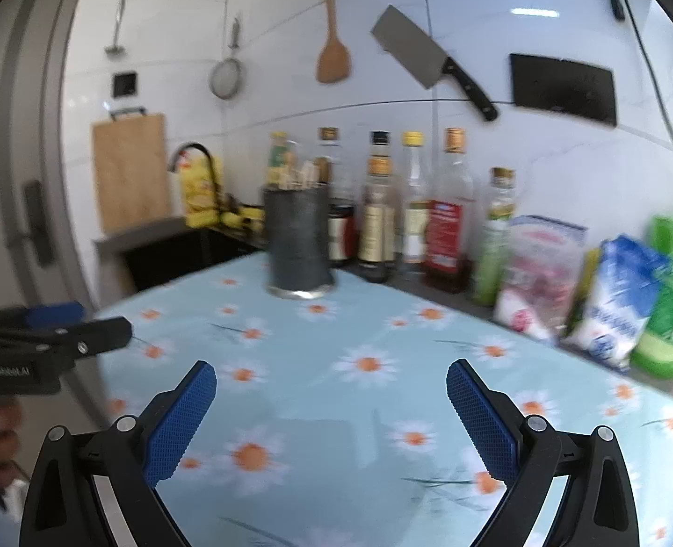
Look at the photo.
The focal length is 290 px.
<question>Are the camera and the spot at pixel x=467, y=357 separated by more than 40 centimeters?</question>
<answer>no</answer>
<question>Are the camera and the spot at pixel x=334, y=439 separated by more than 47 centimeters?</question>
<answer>no</answer>
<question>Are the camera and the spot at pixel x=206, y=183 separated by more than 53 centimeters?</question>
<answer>yes</answer>
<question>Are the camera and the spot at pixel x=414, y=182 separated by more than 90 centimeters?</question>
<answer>no</answer>
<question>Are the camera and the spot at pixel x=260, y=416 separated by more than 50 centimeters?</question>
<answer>no</answer>
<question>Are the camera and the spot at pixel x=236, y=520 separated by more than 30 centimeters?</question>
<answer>no</answer>
